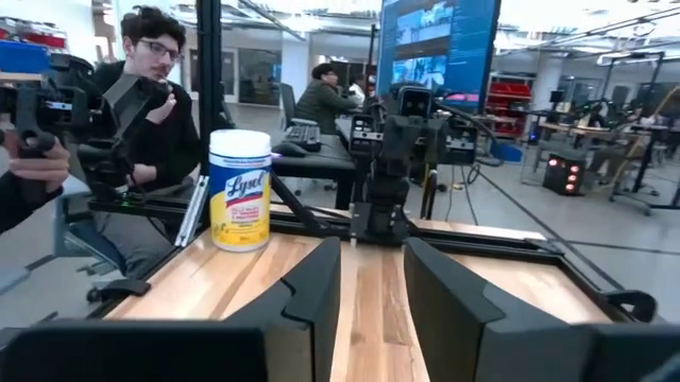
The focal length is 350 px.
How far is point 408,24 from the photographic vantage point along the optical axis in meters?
1.256

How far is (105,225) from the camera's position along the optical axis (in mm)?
1078

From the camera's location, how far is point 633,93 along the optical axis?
467.1 centimetres

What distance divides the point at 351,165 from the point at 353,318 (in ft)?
2.210

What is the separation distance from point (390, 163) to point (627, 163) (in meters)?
5.015

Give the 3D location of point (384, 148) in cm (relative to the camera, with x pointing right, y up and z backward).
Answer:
(6.2, 6.2, -49.0)

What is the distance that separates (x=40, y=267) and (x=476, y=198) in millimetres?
3844

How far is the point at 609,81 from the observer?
4.868 m

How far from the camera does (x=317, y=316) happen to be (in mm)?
62

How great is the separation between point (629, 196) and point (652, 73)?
68.70 inches

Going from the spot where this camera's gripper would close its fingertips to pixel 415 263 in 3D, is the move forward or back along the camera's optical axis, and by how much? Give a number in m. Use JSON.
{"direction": "back", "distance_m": 0.019}

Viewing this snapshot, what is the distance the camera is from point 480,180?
15.420 ft

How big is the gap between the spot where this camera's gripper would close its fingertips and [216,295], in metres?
0.465

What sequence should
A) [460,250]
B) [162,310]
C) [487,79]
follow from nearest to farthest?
[162,310], [460,250], [487,79]

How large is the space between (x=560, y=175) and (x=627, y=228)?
120.0 cm

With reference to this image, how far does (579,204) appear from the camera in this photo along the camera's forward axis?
13.349 feet

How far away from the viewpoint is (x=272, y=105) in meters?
5.245

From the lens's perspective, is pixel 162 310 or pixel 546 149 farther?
pixel 546 149

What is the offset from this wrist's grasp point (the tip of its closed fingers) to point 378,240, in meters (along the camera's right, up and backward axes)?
(0.068, -0.081, -0.598)

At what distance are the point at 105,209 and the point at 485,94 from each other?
970 mm

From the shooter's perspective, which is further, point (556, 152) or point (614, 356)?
point (556, 152)

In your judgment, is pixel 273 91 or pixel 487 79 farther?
pixel 273 91

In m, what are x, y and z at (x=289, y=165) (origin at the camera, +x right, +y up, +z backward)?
(-0.159, 0.083, -1.081)

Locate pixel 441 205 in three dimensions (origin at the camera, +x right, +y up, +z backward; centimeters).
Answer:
(105.9, -14.4, -361.9)

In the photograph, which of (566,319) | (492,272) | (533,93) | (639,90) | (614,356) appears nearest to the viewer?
(614,356)

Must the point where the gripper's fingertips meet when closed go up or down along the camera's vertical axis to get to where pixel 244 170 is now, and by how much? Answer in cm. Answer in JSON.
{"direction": "up", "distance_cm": 5.5}

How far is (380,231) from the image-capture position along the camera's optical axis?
0.714 meters
